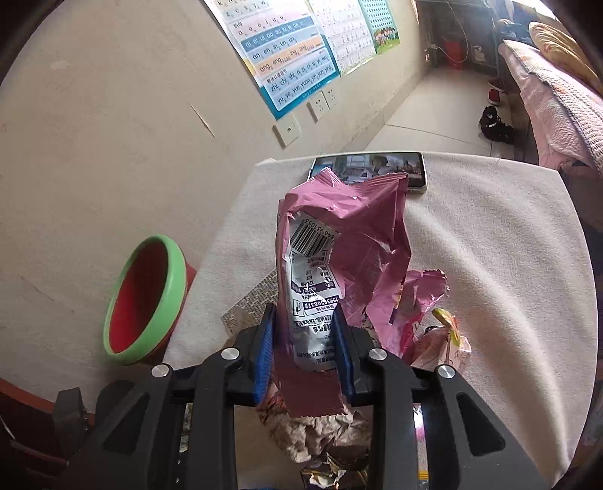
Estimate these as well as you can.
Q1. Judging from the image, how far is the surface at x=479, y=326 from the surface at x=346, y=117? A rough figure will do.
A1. Just about 95 cm.

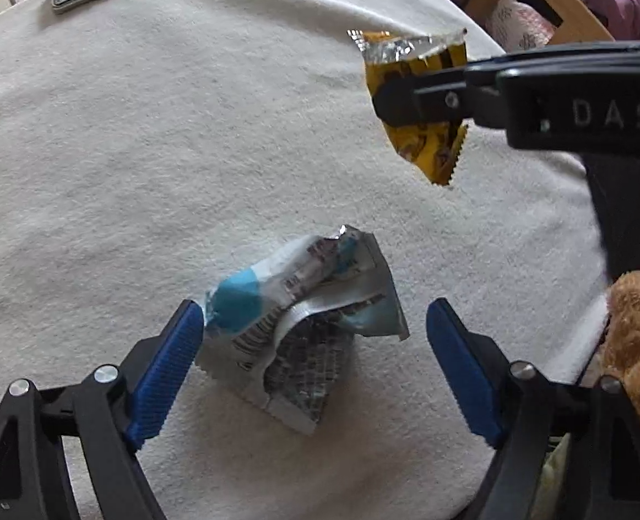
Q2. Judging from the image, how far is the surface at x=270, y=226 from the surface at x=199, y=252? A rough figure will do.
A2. Just about 4 cm.

